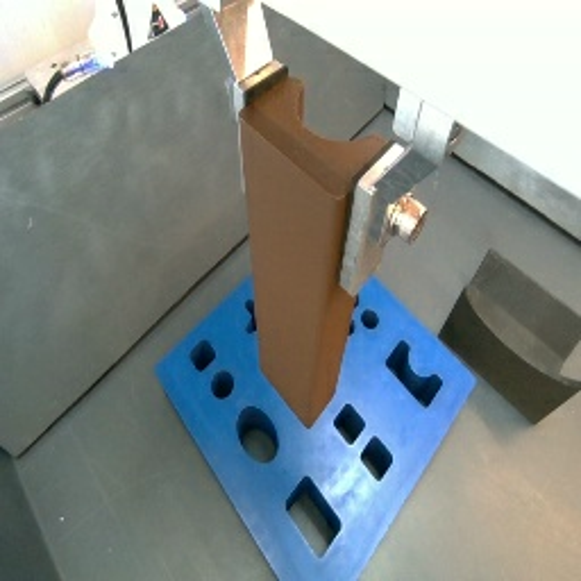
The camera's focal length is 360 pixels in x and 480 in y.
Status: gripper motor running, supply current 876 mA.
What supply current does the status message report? 876 mA
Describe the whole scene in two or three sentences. Metal gripper fingers hold a tall brown block with a curved notch over a blue board that has round, oval, square and other shaped holes. The board lies on a grey surface beside a grey upright panel. A dark block with a curved cutout sits to the right of the board.
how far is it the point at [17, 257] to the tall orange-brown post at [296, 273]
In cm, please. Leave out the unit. 28.4
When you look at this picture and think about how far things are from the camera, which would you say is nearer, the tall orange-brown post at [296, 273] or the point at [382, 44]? point at [382, 44]
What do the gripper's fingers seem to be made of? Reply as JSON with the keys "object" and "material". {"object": "gripper fingers", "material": "metal"}
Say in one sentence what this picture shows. A gripper with metal fingers holds a tall brown block with a curved notch above a blue board with holes of various shapes.
